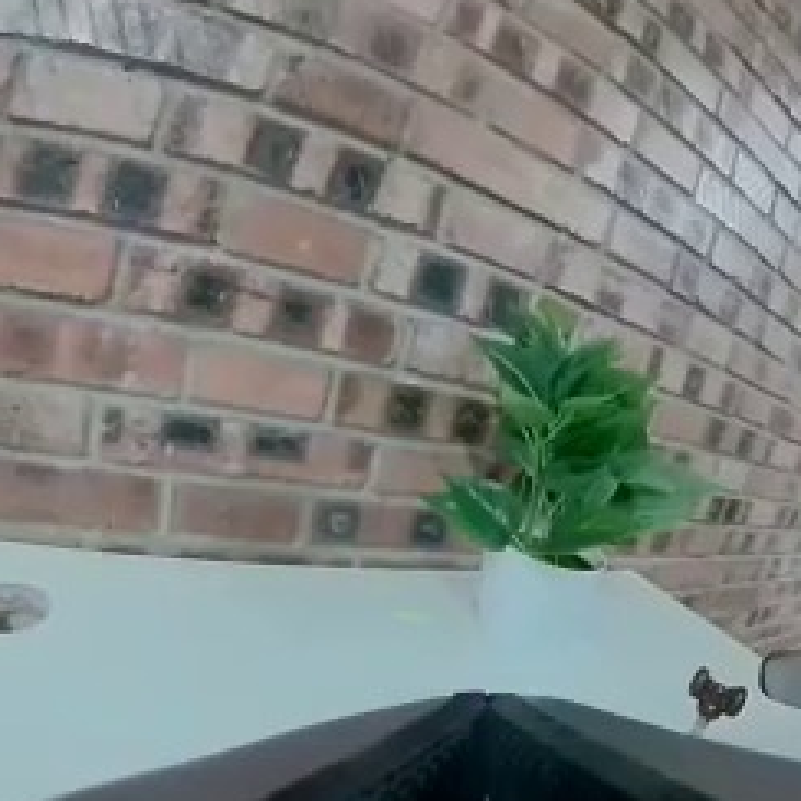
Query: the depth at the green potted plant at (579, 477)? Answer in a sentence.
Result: In this image, the depth of the green potted plant at (579, 477) is roughly 39.1 cm.
